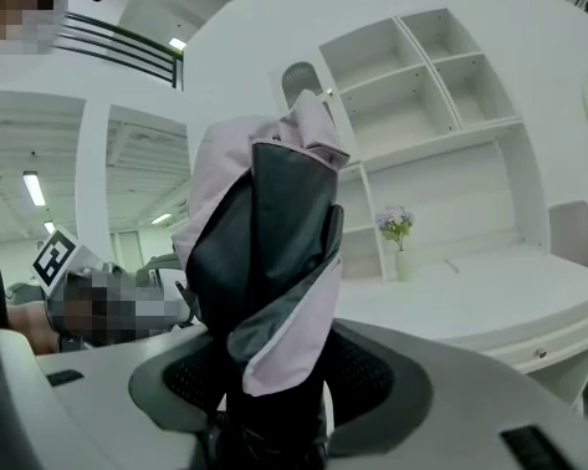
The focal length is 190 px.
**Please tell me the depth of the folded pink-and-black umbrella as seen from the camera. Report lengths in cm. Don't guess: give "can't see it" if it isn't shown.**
8.2

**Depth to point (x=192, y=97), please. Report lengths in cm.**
154.8

